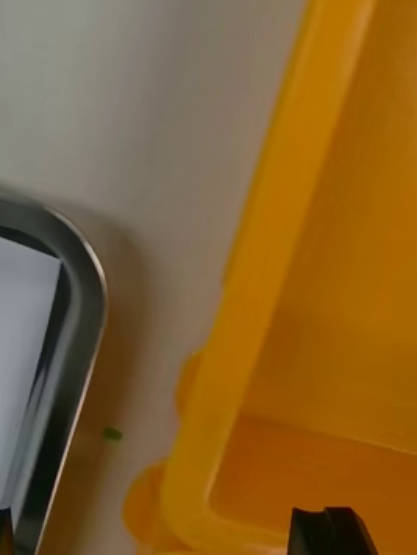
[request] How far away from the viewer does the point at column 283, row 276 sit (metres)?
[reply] 0.188m, roughly.
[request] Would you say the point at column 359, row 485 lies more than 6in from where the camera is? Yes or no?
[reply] Yes
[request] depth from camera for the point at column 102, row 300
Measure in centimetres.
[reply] The point at column 102, row 300 sits about 22.6cm away.
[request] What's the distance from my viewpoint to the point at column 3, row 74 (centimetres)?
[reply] Roughly 22.5cm from the viewpoint.
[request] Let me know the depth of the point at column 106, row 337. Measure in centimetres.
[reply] Its depth is about 26.3cm.
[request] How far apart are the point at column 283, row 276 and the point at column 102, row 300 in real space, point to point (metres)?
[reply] Estimated: 0.073m.
